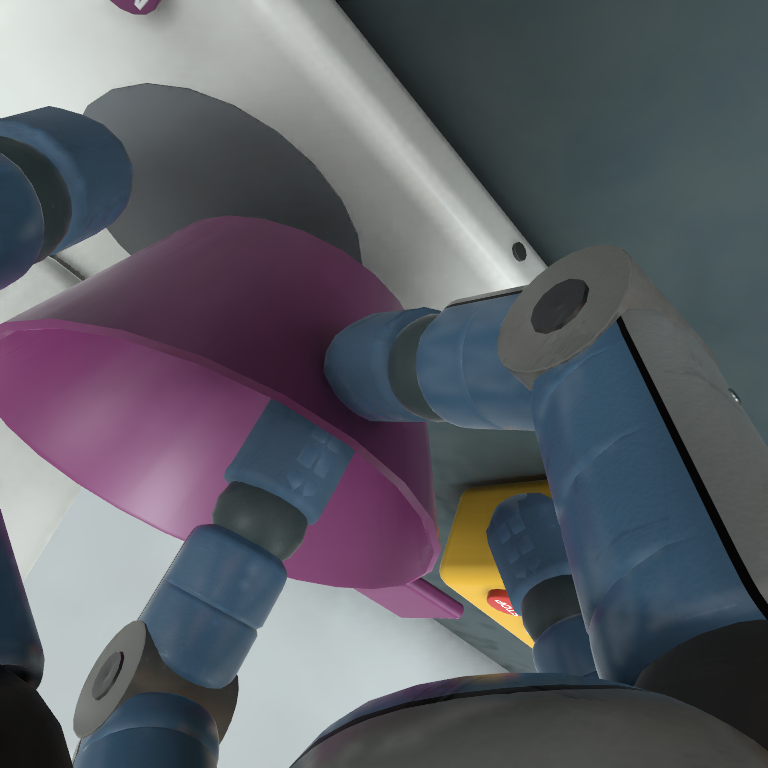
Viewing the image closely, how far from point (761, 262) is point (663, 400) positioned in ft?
0.538

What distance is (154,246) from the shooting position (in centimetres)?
17.3

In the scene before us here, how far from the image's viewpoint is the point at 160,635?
0.126 metres

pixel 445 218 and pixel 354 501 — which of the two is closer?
pixel 445 218

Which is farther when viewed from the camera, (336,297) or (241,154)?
(241,154)

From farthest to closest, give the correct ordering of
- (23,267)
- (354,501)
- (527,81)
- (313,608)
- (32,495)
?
(313,608) > (32,495) > (354,501) > (527,81) > (23,267)

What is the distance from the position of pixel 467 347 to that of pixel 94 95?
0.519 feet

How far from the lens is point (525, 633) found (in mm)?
374

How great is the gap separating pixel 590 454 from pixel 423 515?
0.087 m

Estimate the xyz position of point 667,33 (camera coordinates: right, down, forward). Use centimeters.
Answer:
(6.5, -8.1, 16.5)

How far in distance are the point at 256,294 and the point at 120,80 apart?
0.092 meters

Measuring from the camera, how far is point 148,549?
441 mm

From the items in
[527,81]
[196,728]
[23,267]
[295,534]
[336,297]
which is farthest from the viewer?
[527,81]

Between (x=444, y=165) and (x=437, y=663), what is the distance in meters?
0.495

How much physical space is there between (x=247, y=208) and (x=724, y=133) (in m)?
0.135

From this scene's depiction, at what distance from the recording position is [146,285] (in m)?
0.148

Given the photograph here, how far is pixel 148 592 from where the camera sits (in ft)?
1.431

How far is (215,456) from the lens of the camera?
0.777 feet

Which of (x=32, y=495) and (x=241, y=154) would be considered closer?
(x=241, y=154)

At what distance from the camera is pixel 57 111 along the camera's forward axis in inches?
4.69

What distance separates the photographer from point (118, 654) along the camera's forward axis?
5.05 inches

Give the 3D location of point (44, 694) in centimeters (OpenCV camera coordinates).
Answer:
(-18.3, 16.7, 38.6)

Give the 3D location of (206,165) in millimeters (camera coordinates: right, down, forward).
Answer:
(-53, -65, 213)
